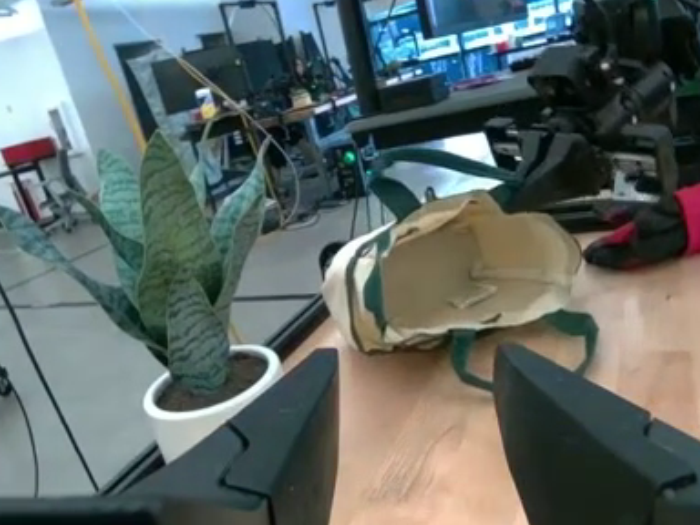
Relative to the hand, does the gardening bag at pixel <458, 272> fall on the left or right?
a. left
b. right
b

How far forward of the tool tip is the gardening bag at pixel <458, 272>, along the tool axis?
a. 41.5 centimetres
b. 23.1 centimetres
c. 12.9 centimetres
a

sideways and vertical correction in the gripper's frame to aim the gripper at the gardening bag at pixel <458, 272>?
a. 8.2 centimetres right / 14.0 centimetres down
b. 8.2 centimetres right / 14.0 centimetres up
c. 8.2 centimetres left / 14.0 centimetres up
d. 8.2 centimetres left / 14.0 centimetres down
a

